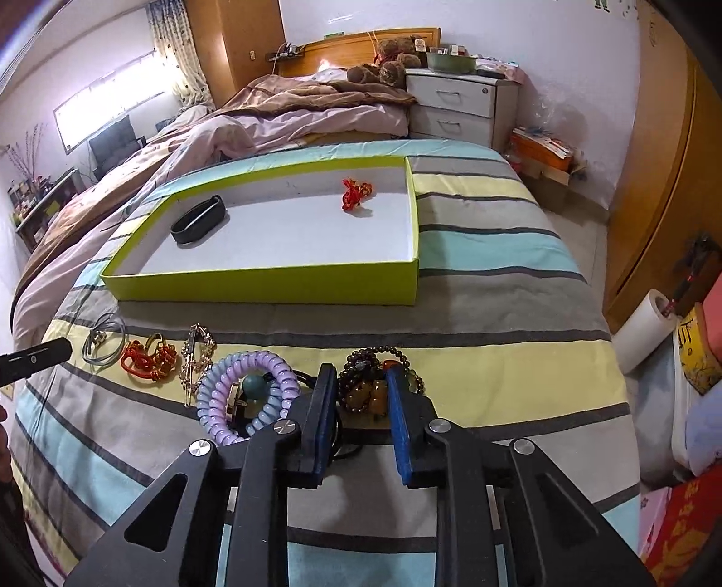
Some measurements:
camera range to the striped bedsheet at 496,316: 148 mm
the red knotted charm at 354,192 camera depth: 231 mm
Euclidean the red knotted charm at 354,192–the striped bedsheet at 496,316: 155 mm
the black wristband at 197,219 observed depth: 228 mm
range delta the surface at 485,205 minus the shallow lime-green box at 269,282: 72 mm
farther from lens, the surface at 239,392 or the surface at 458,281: the surface at 458,281
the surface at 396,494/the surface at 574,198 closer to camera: the surface at 396,494
